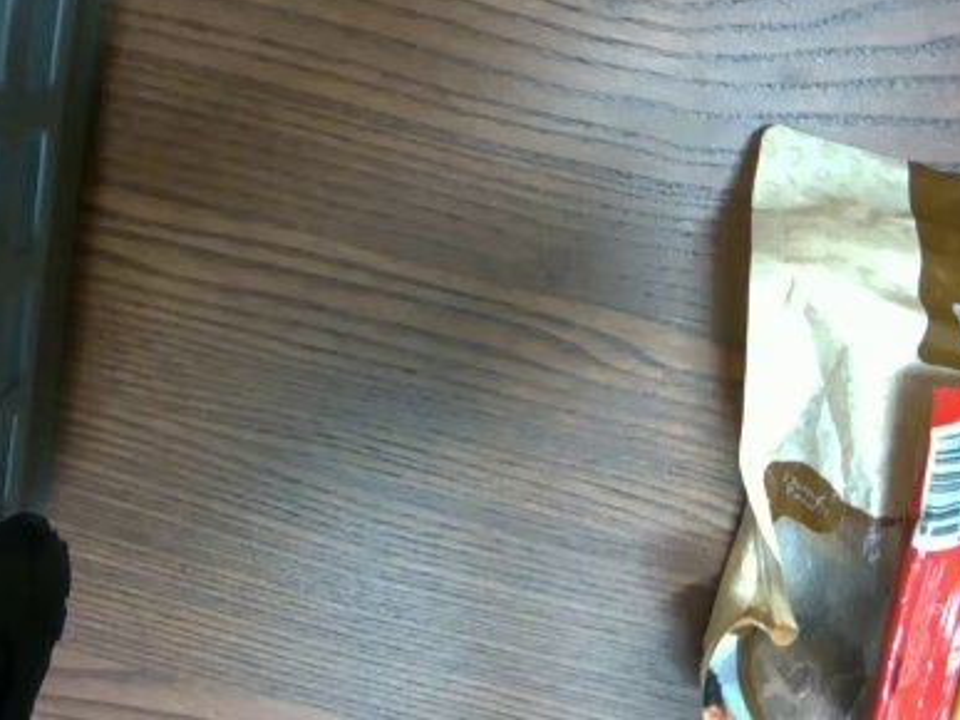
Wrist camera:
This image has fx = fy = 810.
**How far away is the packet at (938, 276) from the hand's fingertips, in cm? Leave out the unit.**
16.5

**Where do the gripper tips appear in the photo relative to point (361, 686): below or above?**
above

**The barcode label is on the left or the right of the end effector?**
right

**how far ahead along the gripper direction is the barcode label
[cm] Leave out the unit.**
8.8

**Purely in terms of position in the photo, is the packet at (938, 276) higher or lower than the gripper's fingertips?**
higher

